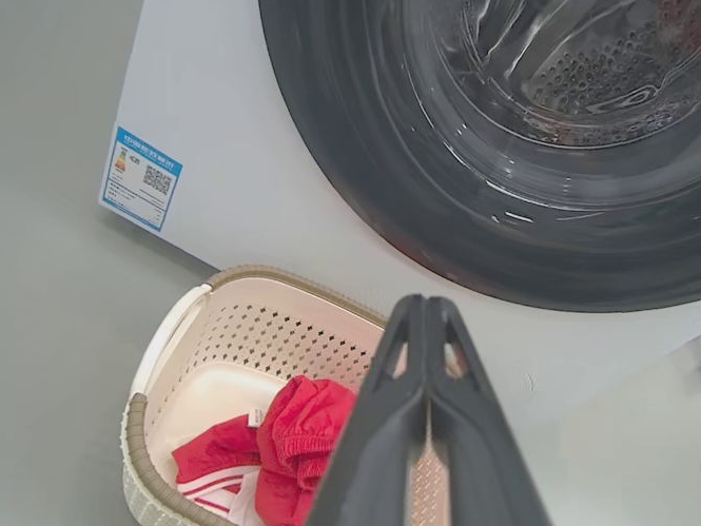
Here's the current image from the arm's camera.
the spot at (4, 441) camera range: 434 mm.
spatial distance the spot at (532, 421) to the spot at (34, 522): 490 mm.
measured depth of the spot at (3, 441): 435 mm.
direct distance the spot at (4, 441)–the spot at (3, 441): 1 mm.
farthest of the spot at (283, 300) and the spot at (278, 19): The spot at (283, 300).
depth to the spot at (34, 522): 414 mm.
